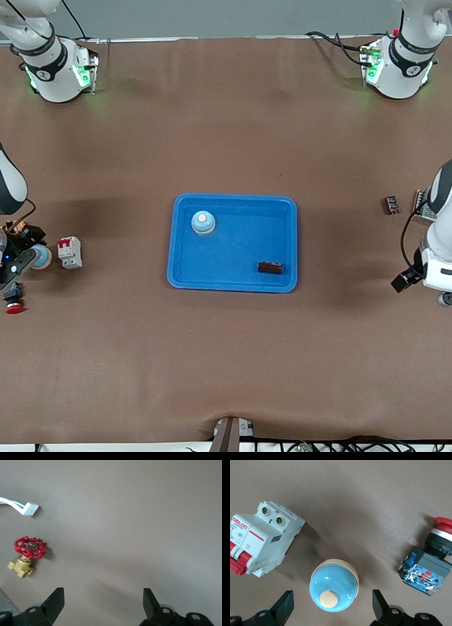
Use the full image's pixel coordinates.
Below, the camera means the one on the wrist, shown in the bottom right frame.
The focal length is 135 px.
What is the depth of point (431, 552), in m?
0.138
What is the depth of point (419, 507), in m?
0.153
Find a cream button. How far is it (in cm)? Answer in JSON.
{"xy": [328, 599], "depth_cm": 14.6}
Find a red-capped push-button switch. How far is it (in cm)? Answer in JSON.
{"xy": [430, 563], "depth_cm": 13.5}
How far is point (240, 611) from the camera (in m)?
0.214
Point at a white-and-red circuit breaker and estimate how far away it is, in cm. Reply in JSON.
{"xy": [259, 543], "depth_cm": 11.5}
